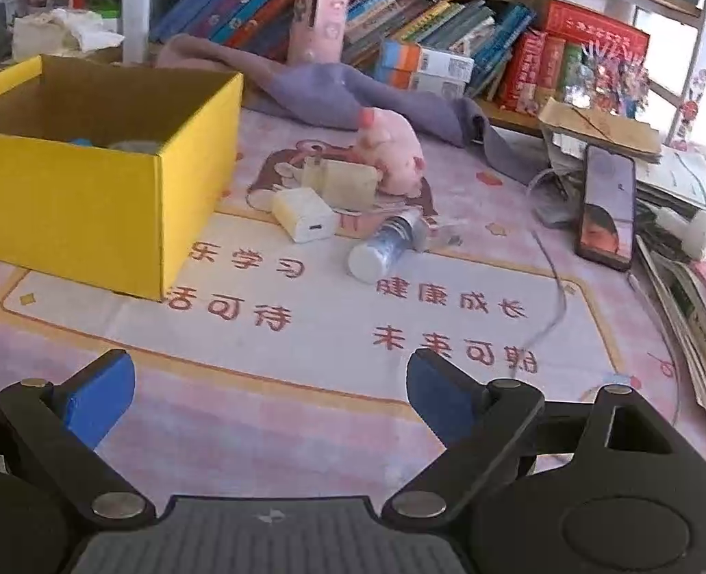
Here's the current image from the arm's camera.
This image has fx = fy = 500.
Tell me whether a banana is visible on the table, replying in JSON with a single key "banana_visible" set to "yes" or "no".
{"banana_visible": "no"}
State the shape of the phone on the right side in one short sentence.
It is a flat rectangle with rounded corners.
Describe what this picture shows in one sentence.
A black gripper with blue pads faces a table with a pink patterned cloth, holding an open yellow box, a pink plush toy, a small bottle, white chargers and a phone, with rows of books behind.
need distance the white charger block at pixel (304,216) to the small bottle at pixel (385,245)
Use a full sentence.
The 3D distance between the white charger block at pixel (304,216) and the small bottle at pixel (385,245) comes to 7.8 cm.
